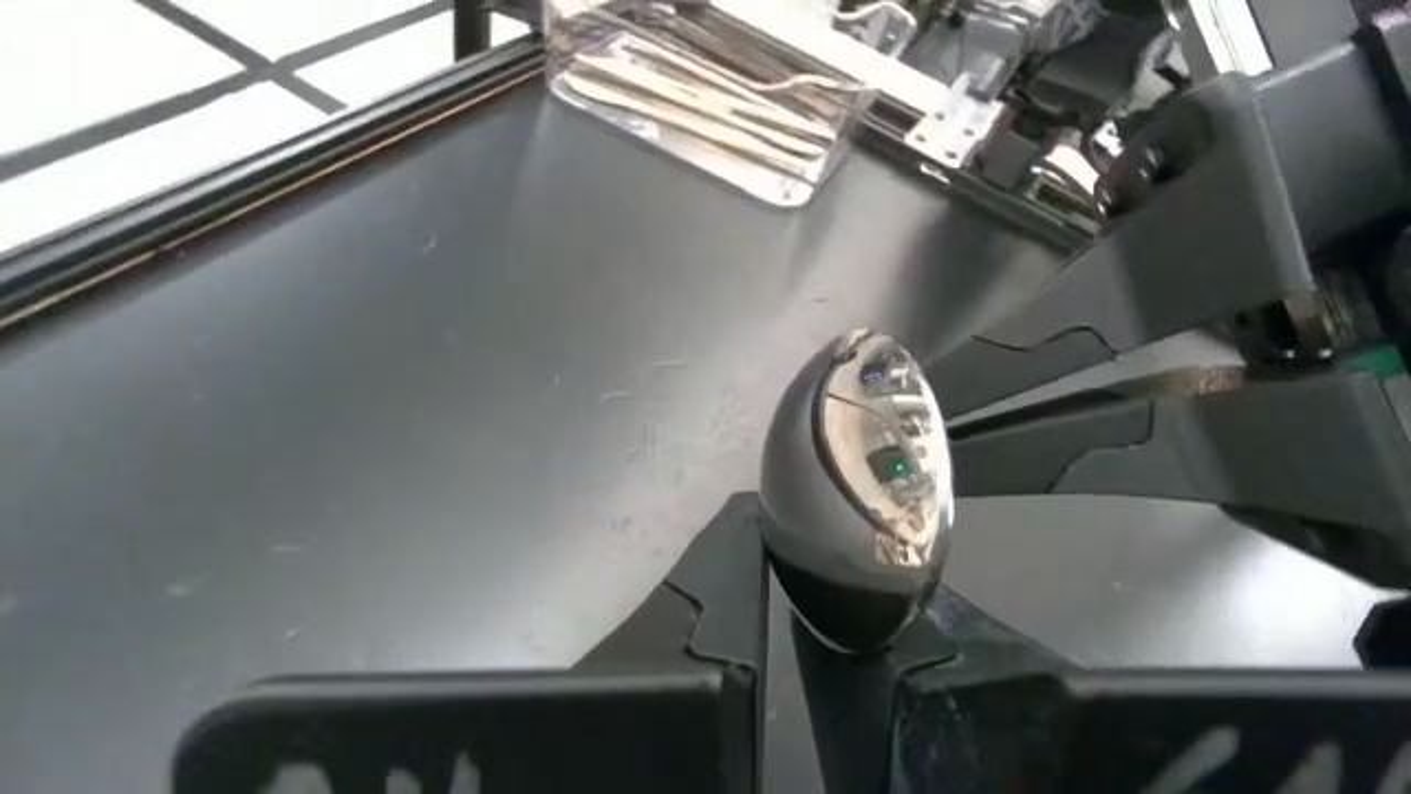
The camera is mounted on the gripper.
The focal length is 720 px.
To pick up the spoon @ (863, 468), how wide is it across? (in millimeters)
21 mm

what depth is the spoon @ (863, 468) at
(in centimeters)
7.2 cm

